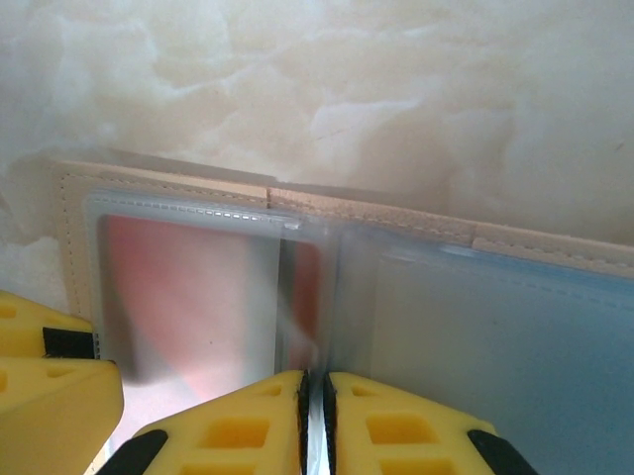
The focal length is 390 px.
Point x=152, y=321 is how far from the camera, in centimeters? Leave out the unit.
9.7

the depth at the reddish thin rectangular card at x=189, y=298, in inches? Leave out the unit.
3.7

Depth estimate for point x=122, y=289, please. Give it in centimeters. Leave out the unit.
9.8

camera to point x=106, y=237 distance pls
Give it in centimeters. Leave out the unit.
9.6

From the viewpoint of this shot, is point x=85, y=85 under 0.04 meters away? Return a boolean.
false

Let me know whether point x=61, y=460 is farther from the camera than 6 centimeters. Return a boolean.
true

